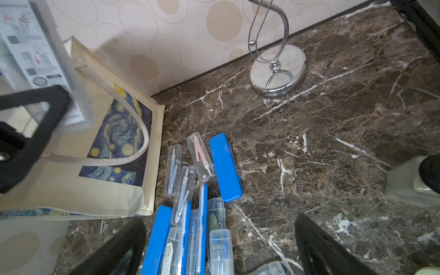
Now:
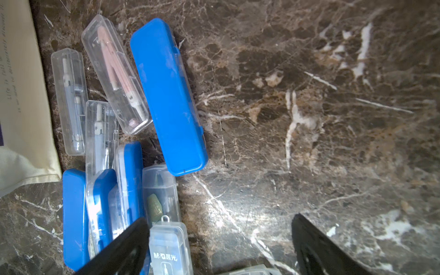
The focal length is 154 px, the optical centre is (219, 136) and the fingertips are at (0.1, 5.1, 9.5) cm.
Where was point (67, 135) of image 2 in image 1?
[166, 185]
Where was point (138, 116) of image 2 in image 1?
[208, 172]
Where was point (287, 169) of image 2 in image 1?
[283, 195]
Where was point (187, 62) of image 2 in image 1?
[232, 148]
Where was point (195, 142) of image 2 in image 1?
[237, 183]
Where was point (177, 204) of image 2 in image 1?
[225, 220]
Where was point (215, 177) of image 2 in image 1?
[246, 204]
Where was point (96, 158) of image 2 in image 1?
[180, 196]
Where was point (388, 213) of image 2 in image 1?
[337, 215]
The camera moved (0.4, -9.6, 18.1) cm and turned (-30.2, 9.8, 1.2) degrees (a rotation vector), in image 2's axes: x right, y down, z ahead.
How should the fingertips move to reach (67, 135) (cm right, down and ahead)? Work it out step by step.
In image 1: (166, 185)
Lens distortion: small
Without the rotation = (166, 185) rotated by (30.2, -9.8, -1.2) degrees = (136, 104)
Shift in x = 136 - 67 = 69 px
Pixels from centre = 136 - 219 = -83 px
Depth = (focal length * move right - pixels from centre * move ahead) / shift = (154 * 0.4 - (-83) * 18.1) / 69 = (61.6 - (-1502.3)) / 69 = 1563.9 / 69 = 22.7 cm
Right of the camera = (x - centre x) * depth / focal length = (67 - 219) * 22.7 / 154 = -22.4 cm
Down from the camera = (y - centre y) * depth / focal length = (135 - 136) * 22.7 / 154 = -0.1 cm
Offset = (right, down, depth) - fingertips = (-22.4, -0.1, 22.7) - (0.1, 5.1, 9.5) = (-22.5, -5.2, 13.2) cm
Between the fingers? no
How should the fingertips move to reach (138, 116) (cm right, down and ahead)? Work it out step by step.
In image 1: (208, 172)
Lens distortion: small
Without the rotation = (208, 172) rotated by (30.2, -9.8, -1.2) degrees = (180, 89)
Shift in x = 180 - 138 = 42 px
Pixels from centre = 180 - 219 = -39 px
Depth = (focal length * move right - pixels from centre * move ahead) / shift = (154 * 0.4 - (-39) * 18.1) / 42 = (61.6 - (-705.9)) / 42 = 767.5 / 42 = 18.3 cm
Right of the camera = (x - centre x) * depth / focal length = (138 - 219) * 18.3 / 154 = -9.6 cm
Down from the camera = (y - centre y) * depth / focal length = (116 - 136) * 18.3 / 154 = -2.4 cm
Offset = (right, down, depth) - fingertips = (-9.6, -2.4, 18.3) - (0.1, 5.1, 9.5) = (-9.7, -7.5, 8.8) cm
Between the fingers? no
